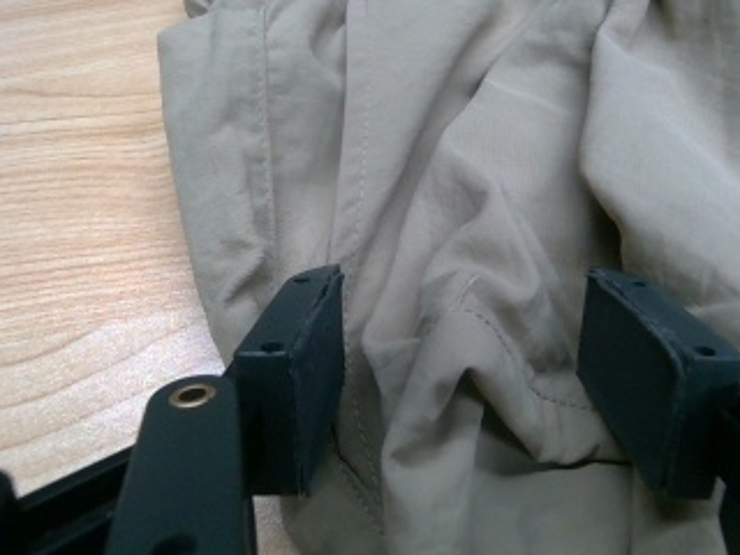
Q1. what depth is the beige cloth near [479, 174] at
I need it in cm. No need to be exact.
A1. Around 12 cm.

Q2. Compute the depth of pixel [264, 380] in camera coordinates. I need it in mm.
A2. It's about 69 mm away.

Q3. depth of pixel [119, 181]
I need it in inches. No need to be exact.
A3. Somewhere near 6 in.

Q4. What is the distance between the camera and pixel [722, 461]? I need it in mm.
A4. Pixel [722, 461] sits about 62 mm away.

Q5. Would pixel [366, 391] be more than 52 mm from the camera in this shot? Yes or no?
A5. yes

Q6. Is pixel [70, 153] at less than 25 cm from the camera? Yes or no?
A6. yes

